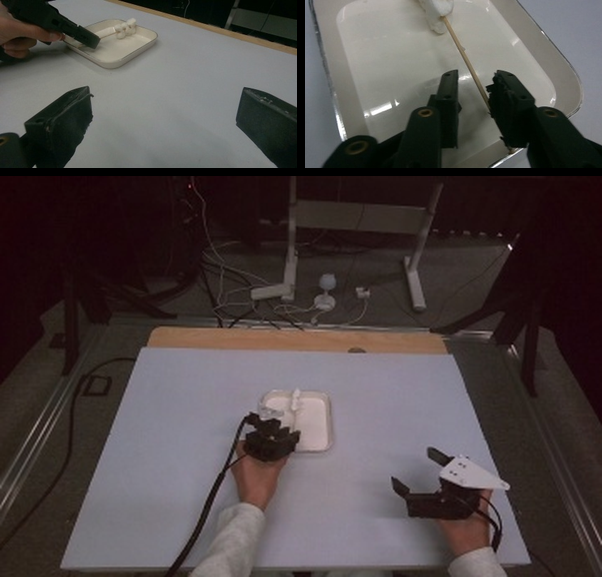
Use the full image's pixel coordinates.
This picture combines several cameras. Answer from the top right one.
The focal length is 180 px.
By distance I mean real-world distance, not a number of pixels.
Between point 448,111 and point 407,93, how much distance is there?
0.048 metres

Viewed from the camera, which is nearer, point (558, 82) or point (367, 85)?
point (367, 85)

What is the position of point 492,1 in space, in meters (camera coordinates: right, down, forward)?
(0.038, -0.080, 0.167)

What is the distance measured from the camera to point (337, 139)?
0.296ft

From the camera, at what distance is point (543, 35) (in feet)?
0.458

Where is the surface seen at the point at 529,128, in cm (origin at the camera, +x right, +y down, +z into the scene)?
(2.9, 1.7, 6.7)

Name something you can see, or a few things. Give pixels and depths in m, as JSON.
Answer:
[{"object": "thin wooden skewer", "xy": [463, 55], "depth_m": 0.113}, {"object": "white rimmed tray", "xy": [569, 82], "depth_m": 0.125}]

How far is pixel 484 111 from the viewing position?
0.113 meters

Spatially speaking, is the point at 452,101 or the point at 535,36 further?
the point at 535,36

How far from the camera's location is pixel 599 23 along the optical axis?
207 millimetres

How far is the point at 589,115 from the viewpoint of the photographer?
0.134 meters

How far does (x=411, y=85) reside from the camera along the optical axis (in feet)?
0.362

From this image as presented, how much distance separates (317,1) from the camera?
10.8cm

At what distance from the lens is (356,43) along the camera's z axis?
0.115 m

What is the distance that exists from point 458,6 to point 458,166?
0.423 ft

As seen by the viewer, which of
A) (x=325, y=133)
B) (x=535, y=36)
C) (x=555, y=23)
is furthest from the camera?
(x=555, y=23)

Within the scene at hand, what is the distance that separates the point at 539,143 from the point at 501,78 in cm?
3.4

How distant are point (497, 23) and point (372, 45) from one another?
0.349 feet
